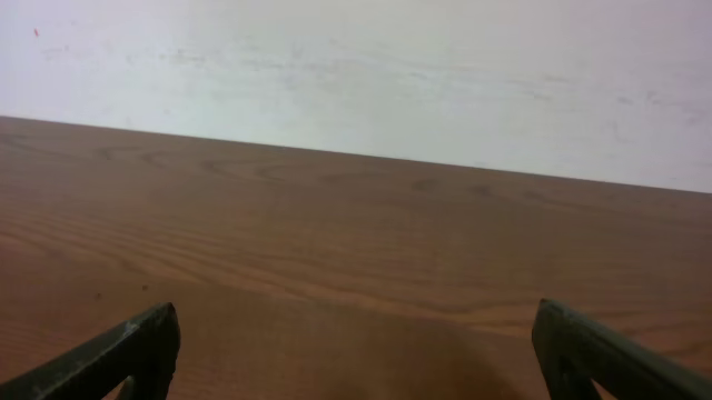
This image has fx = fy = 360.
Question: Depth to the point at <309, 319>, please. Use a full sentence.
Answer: The depth of the point at <309, 319> is 0.310 metres.

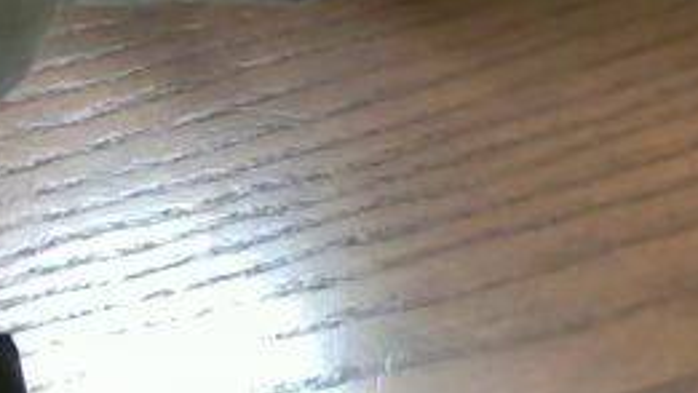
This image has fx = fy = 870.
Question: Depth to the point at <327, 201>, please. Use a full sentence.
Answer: The depth of the point at <327, 201> is 0.166 metres.

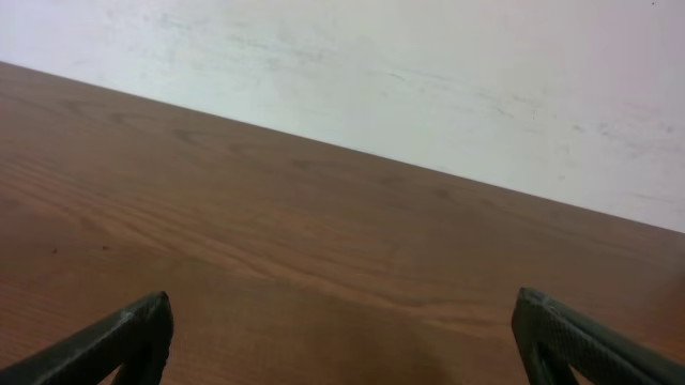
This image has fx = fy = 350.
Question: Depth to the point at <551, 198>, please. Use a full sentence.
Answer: The depth of the point at <551, 198> is 0.586 metres.

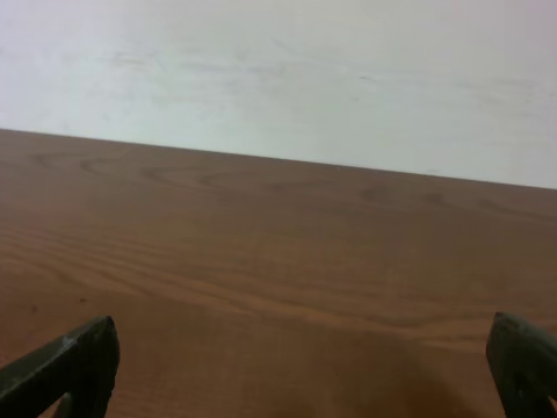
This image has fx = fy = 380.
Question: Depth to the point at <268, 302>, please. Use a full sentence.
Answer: The depth of the point at <268, 302> is 0.343 metres.

